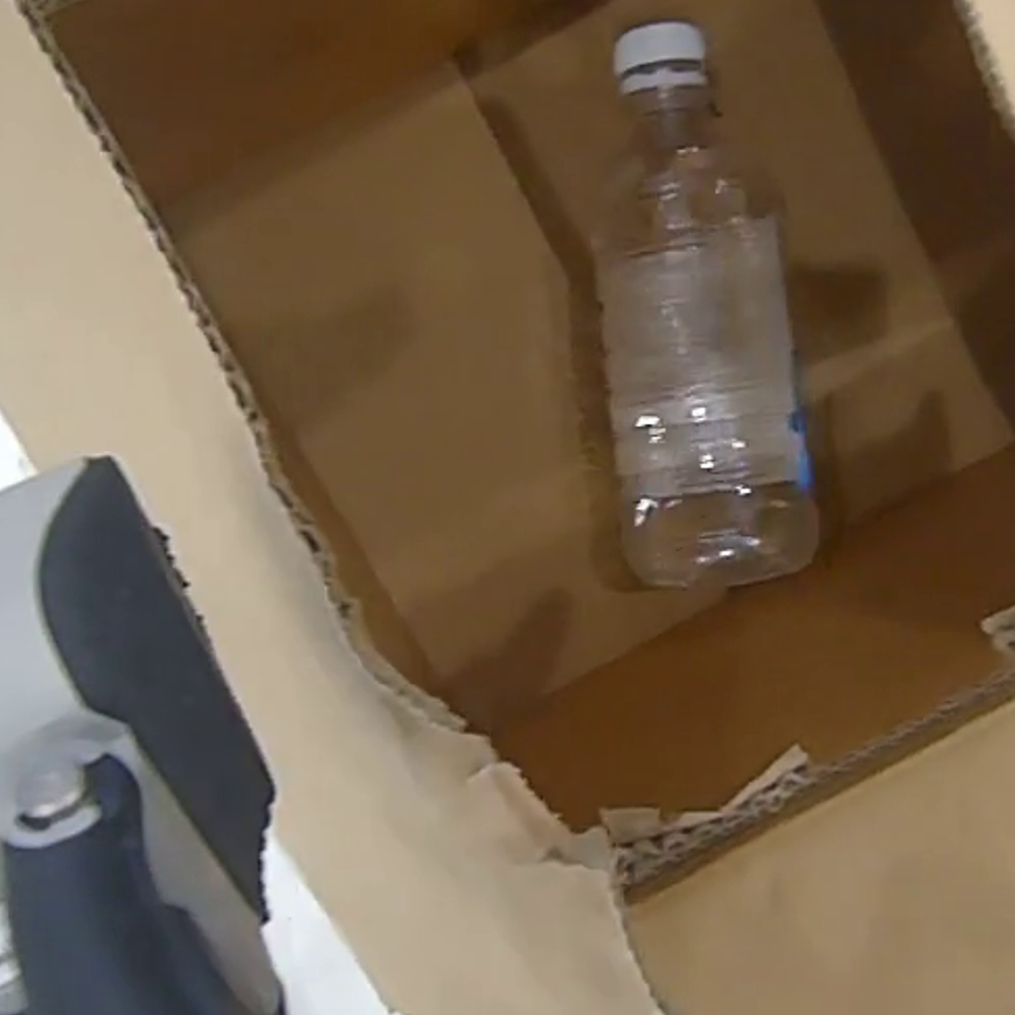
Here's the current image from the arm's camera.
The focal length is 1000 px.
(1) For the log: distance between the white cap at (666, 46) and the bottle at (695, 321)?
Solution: Roughly 8.6 cm
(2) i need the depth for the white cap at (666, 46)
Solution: Roughly 30.8 cm
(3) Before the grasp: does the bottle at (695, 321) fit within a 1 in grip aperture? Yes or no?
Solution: No
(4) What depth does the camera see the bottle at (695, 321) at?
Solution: Roughly 32.2 cm
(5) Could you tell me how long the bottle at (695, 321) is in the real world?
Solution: Roughly 18.1 cm
